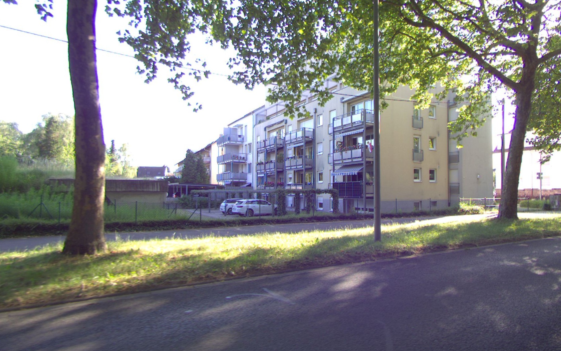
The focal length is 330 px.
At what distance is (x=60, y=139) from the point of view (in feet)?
176

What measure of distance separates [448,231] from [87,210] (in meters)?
9.44

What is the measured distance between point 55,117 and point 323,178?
179 ft

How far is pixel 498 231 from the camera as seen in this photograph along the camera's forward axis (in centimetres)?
993

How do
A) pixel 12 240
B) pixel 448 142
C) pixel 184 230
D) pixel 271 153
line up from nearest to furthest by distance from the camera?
pixel 12 240, pixel 184 230, pixel 448 142, pixel 271 153

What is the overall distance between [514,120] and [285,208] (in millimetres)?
22539

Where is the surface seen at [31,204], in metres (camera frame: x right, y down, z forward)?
(-9.98, 1.11, 13.35)

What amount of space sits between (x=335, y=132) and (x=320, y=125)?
2519 millimetres

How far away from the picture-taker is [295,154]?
110 feet

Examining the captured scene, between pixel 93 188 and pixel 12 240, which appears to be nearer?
pixel 93 188

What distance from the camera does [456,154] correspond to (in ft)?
95.4

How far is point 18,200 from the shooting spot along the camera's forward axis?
13.1 meters

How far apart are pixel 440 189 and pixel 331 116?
38.7 ft

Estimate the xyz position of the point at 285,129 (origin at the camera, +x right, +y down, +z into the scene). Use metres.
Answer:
(0.62, -5.23, 38.76)

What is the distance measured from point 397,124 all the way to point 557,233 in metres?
17.5

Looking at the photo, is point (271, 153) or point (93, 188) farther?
point (271, 153)

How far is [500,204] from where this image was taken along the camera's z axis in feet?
46.8

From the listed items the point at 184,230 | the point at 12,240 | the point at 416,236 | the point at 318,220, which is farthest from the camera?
the point at 318,220

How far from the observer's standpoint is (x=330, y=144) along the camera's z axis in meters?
31.4

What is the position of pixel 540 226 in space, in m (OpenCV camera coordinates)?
(8.97, 1.70, 11.15)

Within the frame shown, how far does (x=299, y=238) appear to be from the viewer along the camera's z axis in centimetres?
863

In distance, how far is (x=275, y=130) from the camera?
4162 centimetres

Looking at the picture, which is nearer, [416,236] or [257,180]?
[416,236]
